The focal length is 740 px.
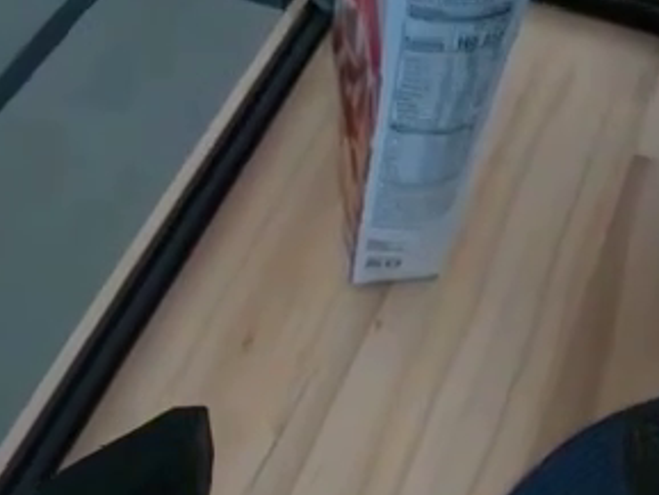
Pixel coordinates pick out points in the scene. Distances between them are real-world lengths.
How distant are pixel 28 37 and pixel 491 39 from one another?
6.104ft

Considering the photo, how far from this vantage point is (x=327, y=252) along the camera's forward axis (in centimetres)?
49.3

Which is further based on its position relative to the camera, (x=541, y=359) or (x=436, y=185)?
(x=541, y=359)

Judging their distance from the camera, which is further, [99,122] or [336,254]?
[99,122]

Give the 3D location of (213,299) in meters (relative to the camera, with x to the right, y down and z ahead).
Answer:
(-0.074, 0.035, 0.480)

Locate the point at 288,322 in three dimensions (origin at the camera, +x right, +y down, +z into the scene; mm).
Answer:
(-25, 48, 467)

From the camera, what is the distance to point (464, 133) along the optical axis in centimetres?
33.9

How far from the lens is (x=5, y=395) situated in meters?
1.392

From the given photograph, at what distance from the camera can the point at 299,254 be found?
0.494 meters

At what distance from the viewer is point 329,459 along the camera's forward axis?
1.371ft

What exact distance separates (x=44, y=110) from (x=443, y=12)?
1668 millimetres

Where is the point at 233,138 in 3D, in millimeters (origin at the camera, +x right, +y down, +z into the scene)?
(-66, -75, 531)

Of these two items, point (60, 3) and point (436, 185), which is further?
point (60, 3)

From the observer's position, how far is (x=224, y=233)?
1.662 ft

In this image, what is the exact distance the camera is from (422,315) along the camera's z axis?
462 mm

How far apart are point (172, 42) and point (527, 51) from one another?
1447mm

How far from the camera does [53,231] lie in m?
1.587

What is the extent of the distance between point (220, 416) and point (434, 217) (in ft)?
0.565

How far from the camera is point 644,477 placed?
9.7 centimetres

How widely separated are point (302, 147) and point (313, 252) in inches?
3.51

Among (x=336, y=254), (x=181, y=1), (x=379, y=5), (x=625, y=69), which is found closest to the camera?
(x=379, y=5)

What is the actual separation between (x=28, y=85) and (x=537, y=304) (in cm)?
165.6

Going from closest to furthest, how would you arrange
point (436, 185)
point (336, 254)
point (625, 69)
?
point (436, 185) < point (336, 254) < point (625, 69)
